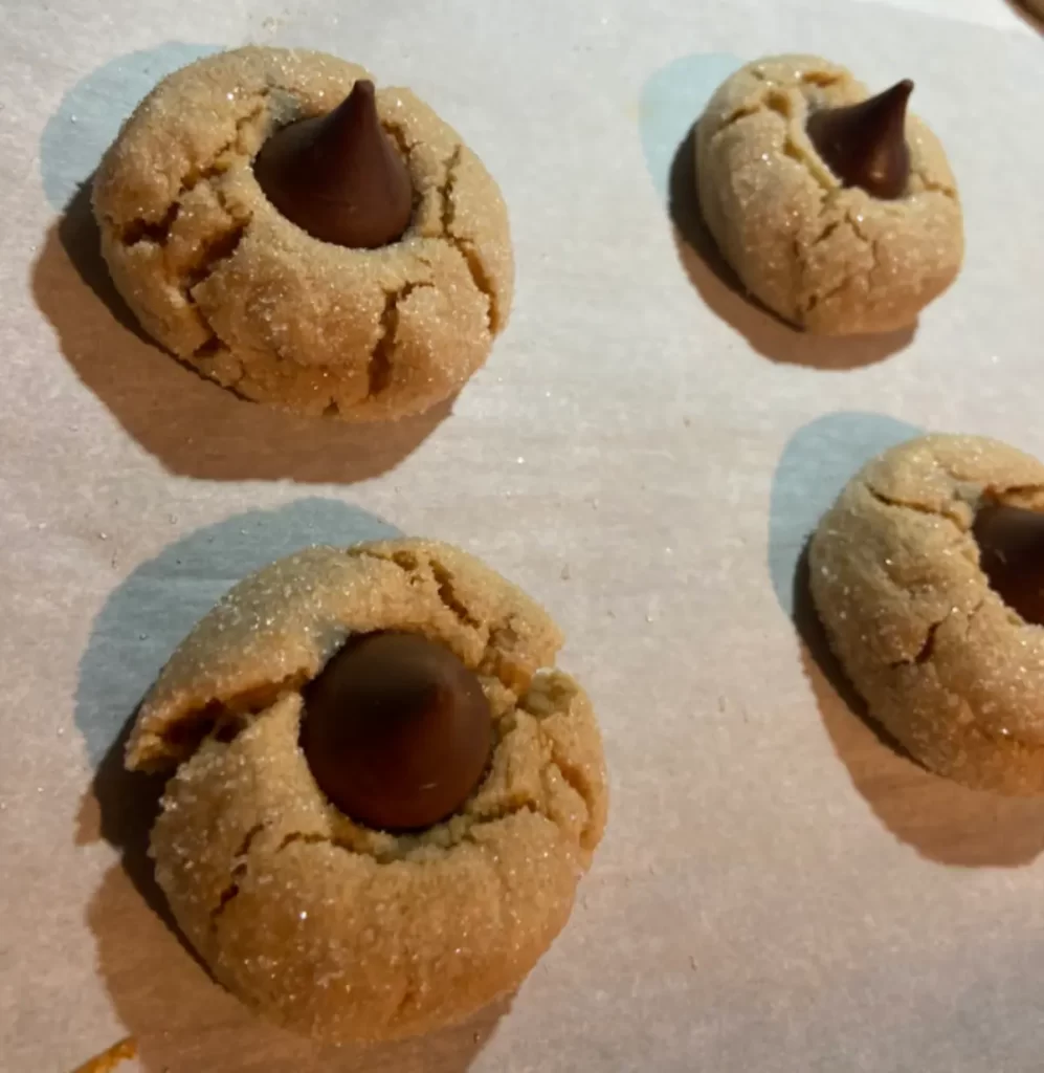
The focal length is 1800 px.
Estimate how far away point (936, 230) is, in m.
0.266
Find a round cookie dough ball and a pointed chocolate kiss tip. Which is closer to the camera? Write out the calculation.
Round cookie dough ball: at (328, 866), depth ≈ 19.7 cm
Pointed chocolate kiss tip: at (339, 175), depth ≈ 22.2 cm
Depths: 19.7 < 22.2
Closer: round cookie dough ball
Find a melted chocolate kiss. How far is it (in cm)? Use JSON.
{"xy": [396, 731], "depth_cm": 19.5}
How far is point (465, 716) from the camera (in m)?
0.201
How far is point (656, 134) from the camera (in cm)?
27.8
